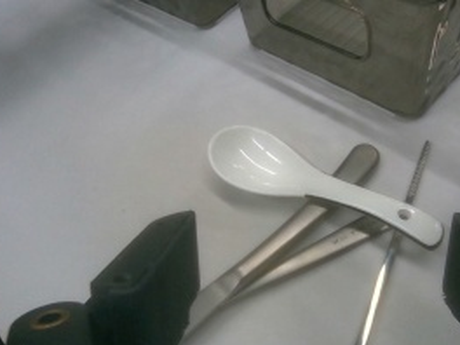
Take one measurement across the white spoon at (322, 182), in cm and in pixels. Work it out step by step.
Real span ≈ 13.0 cm
Opposite edges: (209, 145), (437, 221)
Span in the image = √((437 - 209)² + (221 - 145)²) = 240 px
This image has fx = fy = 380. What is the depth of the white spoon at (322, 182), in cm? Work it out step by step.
Distance from the camera = focal length · real span / span in the image = 380 · 13.0 / 240 = 20.6 cm
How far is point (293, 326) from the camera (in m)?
0.179
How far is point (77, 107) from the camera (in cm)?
29.1
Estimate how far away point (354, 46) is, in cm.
24.7
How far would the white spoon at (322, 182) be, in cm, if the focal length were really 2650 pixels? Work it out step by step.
Distance from the camera = focal length · real span / span in the image = 2650 · 13.0 / 240 = 143.5 cm
